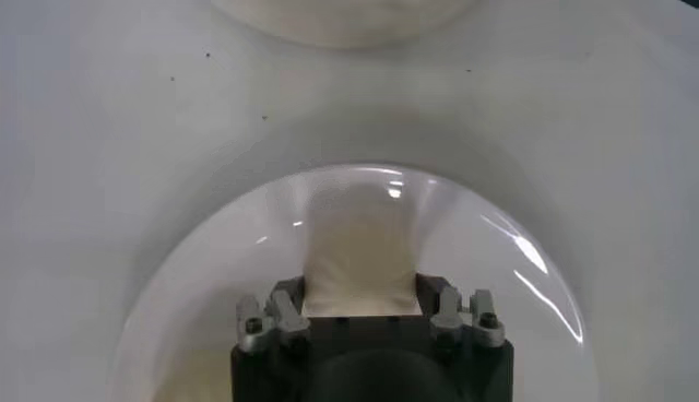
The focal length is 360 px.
please estimate depth for the plate at 524,262
Answer: About 9.8 inches.
Estimate the camera's range to the surface at 382,338.
Answer: About 6.1 inches.
Camera distance of the surface at 223,83?
Answer: About 10.2 inches.
